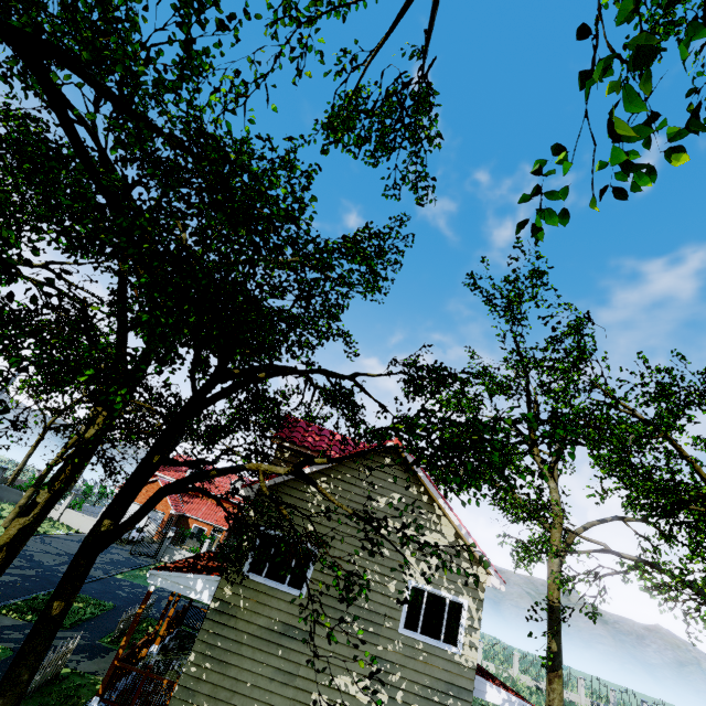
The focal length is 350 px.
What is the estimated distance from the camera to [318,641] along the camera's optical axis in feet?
33.4

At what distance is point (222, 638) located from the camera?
9.91 meters

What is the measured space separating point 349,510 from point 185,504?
45478 millimetres

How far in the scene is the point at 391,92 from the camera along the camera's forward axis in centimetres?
1691

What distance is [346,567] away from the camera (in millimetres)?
11102

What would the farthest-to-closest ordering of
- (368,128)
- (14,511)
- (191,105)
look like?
1. (14,511)
2. (368,128)
3. (191,105)

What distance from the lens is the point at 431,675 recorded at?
10242 millimetres

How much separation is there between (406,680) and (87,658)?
424 inches

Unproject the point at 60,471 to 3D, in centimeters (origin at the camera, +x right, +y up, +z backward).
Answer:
(-894, -362, -1077)

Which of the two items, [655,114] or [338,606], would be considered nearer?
[655,114]

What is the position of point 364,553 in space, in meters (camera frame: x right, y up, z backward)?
(0.37, -6.43, -11.34)

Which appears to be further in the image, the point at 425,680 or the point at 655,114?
the point at 425,680

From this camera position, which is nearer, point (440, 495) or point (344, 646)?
point (344, 646)

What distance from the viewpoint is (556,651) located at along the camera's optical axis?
80.8 ft

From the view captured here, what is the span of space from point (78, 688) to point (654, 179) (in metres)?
17.9

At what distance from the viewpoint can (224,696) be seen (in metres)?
9.38

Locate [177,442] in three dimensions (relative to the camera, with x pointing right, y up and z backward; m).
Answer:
(-4.50, -2.30, -9.02)

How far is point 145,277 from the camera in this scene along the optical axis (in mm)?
5258

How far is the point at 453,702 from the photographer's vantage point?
1006 cm

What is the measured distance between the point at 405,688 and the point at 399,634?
123 centimetres

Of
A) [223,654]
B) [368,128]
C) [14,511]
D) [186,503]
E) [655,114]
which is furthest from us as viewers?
[186,503]

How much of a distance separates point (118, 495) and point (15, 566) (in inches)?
726

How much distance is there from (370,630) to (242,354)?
9.60m
